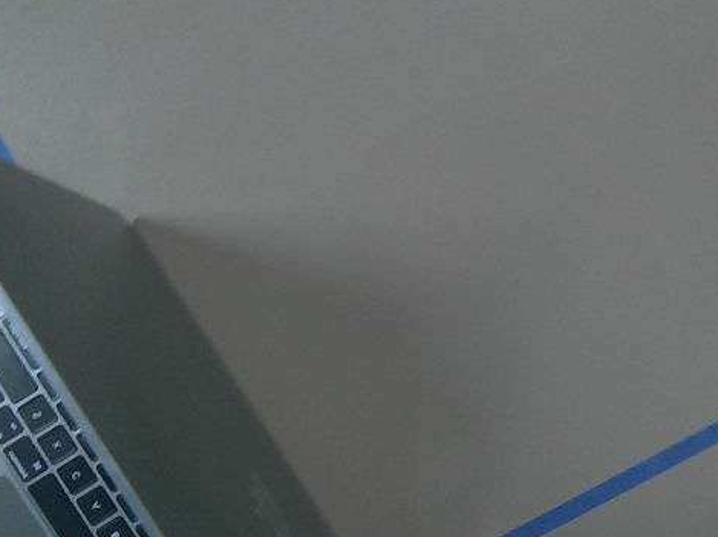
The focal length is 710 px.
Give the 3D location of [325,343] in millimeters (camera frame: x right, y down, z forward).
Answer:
(-18, 40, 376)

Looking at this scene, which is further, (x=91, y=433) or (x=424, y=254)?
(x=424, y=254)

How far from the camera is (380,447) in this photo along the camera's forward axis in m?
0.376

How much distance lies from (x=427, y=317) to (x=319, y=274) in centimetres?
6.1

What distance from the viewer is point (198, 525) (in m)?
0.203

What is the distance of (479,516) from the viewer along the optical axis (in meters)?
0.374

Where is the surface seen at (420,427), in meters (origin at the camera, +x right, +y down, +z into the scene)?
(0.032, 0.084, 0.375)

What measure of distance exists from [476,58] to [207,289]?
0.185 meters

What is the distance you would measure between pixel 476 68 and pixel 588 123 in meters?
0.064

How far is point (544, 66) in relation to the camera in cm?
36.8

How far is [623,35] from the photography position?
0.366 metres

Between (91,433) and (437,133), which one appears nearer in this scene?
(91,433)

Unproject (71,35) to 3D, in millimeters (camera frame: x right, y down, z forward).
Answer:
(-152, -123, 375)

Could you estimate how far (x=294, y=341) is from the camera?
377 millimetres

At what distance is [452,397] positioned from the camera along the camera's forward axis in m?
0.374

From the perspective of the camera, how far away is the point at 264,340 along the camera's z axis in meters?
0.378

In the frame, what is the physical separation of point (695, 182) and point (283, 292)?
0.219m

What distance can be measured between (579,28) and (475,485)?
24.3 cm

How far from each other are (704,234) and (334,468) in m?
0.227

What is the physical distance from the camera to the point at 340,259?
1.227ft
